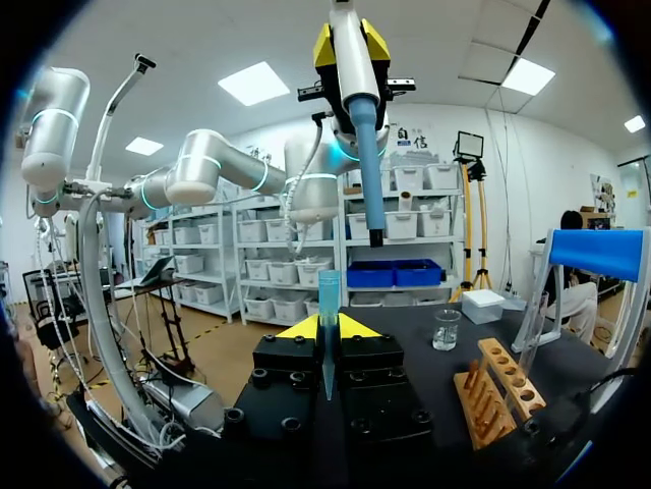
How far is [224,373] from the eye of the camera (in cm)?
127.3

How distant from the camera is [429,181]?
1.770 m

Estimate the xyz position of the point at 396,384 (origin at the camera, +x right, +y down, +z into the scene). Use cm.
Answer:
(2.5, 5.5, 6.4)

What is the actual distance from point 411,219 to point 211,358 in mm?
2122

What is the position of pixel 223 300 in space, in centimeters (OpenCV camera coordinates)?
(-152.3, 89.2, 271.8)

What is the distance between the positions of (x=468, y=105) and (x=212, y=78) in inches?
121.10

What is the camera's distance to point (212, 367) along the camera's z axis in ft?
4.350

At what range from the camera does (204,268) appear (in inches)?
117.05

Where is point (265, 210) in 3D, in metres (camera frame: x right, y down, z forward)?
(-0.815, -0.349, 2.657)

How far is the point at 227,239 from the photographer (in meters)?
2.521

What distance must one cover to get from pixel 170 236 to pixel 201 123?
172.8 cm

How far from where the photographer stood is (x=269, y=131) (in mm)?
2737

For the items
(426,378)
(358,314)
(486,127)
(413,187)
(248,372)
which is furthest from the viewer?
(486,127)

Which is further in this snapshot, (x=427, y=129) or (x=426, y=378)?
(x=427, y=129)

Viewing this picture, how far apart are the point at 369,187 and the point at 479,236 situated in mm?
2565

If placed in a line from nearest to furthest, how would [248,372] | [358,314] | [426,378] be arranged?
[426,378] → [358,314] → [248,372]

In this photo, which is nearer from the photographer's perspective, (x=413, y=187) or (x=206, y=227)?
(x=413, y=187)

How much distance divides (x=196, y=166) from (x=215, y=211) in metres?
2.247

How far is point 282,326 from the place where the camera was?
7.299 feet

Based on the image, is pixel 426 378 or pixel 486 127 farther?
pixel 486 127

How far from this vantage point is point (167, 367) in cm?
70.4

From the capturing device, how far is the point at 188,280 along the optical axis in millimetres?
2862

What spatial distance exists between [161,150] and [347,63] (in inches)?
171.17
